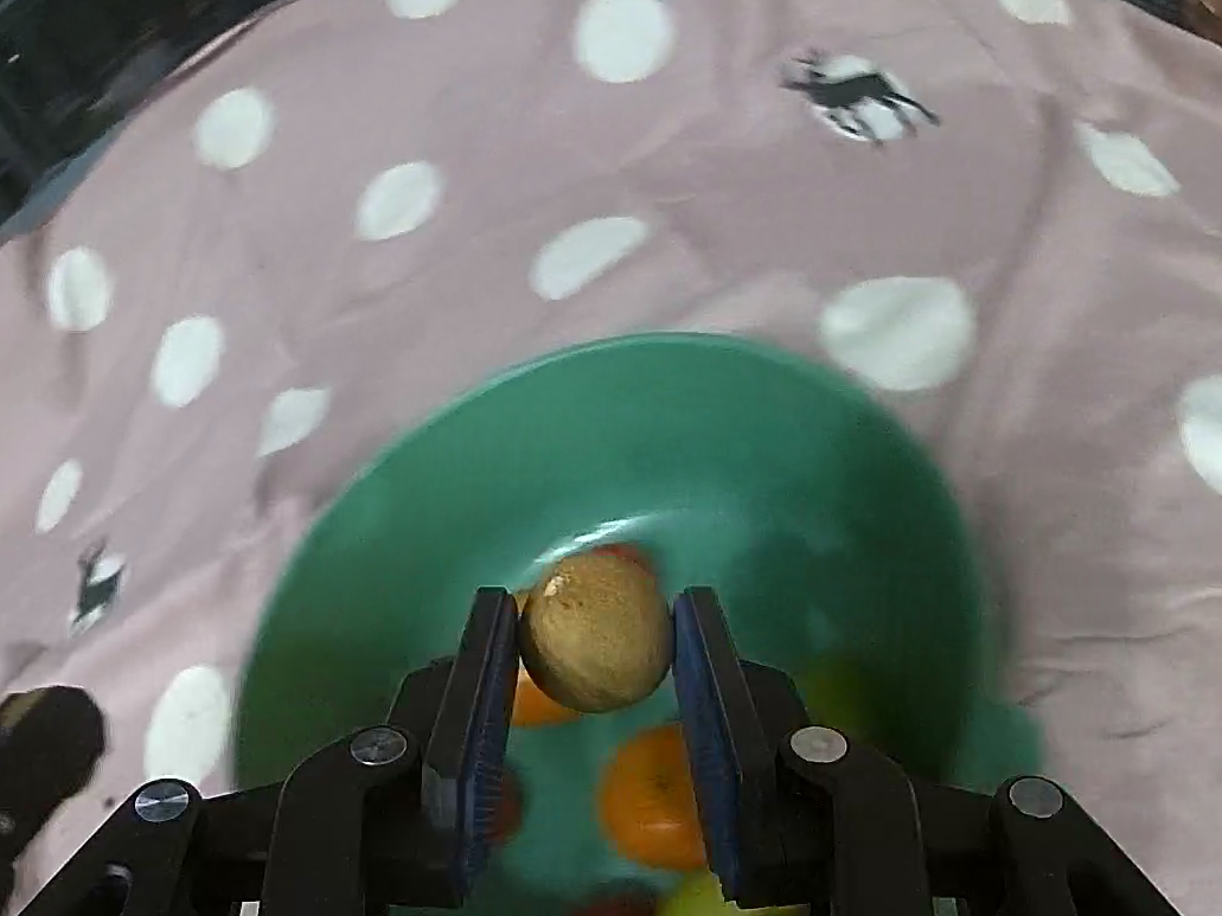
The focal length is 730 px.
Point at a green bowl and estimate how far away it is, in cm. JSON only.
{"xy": [760, 476], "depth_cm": 22.3}
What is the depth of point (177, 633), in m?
0.313
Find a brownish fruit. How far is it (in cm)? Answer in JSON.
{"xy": [595, 632], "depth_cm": 10.7}
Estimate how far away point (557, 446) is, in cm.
24.2
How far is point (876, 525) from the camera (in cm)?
18.3
